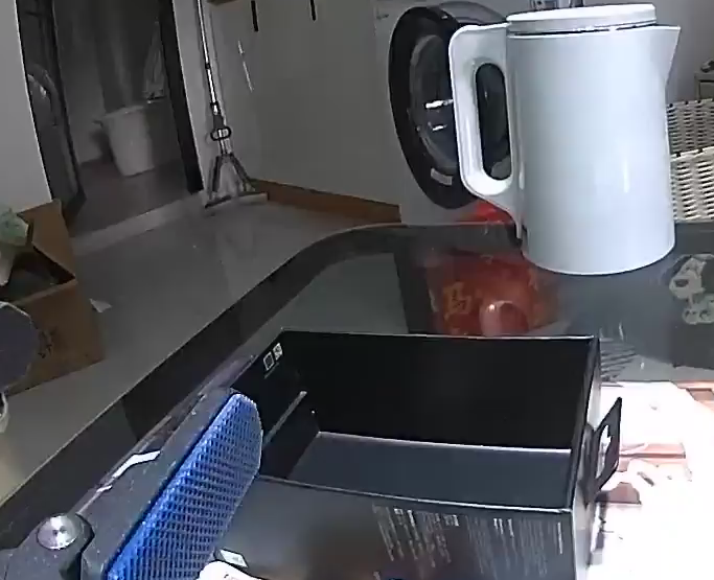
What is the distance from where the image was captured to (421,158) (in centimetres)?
156.1

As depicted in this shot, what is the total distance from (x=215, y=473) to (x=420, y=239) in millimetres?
583

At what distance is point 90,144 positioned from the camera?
3156 millimetres

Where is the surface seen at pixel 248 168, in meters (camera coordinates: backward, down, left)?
(-2.636, -0.490, 0.466)

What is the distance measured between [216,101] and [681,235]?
2.28 meters

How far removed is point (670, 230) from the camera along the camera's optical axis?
20.20 inches

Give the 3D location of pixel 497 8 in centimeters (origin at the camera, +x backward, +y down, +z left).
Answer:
(-125.7, -60.1, -28.2)

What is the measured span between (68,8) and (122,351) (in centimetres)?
210.7

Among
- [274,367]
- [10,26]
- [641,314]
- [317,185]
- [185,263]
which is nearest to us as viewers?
[274,367]

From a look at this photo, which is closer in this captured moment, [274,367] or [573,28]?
[274,367]

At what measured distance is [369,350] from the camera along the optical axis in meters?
0.34

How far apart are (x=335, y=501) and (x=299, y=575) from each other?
65 millimetres

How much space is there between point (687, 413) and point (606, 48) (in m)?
0.28

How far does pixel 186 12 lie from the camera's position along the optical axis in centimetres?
240.0

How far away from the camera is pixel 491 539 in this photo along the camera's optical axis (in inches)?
8.36

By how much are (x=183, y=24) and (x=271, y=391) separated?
2440 millimetres

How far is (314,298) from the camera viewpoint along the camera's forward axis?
0.59 metres

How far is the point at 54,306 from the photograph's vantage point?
1.43 meters

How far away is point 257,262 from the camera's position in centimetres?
198.3

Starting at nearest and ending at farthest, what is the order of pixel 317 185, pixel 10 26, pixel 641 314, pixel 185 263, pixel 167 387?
pixel 641 314, pixel 167 387, pixel 10 26, pixel 185 263, pixel 317 185

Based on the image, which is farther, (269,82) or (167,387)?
(269,82)

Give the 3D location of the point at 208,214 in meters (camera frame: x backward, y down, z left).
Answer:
(-2.572, -0.290, 0.615)

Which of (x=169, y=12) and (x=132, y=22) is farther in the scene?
(x=132, y=22)
